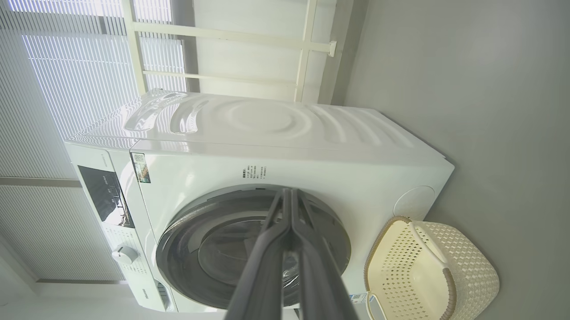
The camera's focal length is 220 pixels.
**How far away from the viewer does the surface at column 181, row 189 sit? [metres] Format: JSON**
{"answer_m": 0.450}

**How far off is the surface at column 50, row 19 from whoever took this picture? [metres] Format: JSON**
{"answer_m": 1.126}

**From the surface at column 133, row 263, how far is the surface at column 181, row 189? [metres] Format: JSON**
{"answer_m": 0.303}

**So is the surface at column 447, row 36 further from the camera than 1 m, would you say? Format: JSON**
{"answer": false}

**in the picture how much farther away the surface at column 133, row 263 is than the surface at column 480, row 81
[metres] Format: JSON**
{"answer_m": 0.112}

